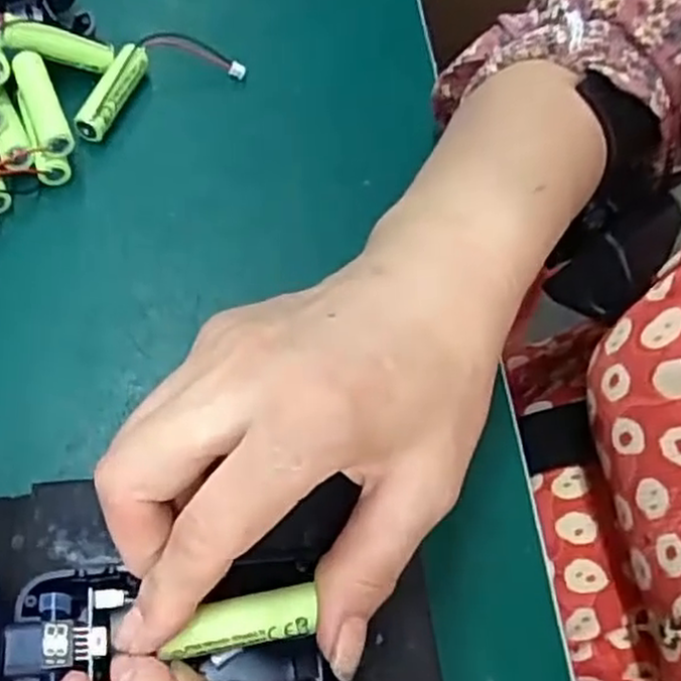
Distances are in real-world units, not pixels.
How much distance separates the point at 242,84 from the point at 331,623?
26.1cm

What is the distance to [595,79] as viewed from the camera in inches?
11.32

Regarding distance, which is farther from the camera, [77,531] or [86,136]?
[86,136]

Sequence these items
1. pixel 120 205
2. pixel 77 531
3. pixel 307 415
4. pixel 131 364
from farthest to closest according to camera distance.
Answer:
pixel 120 205 > pixel 131 364 > pixel 77 531 > pixel 307 415

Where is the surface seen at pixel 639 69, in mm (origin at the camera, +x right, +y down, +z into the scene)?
(104, -96, 294)

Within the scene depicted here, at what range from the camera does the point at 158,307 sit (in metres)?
0.303

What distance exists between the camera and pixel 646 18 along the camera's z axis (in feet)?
0.989

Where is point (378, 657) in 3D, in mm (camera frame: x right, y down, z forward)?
(11, 98, 226)

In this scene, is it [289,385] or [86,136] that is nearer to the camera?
[289,385]

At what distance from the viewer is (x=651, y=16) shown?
30.2 centimetres

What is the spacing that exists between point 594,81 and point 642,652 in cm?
20.7

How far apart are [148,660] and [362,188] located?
0.755ft

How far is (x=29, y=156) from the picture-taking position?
31.2cm

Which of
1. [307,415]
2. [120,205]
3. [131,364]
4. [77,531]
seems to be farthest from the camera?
[120,205]

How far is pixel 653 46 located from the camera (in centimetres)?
30.0

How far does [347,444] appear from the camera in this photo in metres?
0.185

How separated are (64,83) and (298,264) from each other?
0.460ft

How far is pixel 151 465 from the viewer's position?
0.627ft

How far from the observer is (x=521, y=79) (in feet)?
0.977

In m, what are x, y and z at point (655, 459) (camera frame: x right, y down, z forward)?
(0.100, 0.040, 0.256)

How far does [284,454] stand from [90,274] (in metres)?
0.170

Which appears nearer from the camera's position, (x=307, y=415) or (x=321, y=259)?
(x=307, y=415)

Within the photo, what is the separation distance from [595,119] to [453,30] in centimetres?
36.0
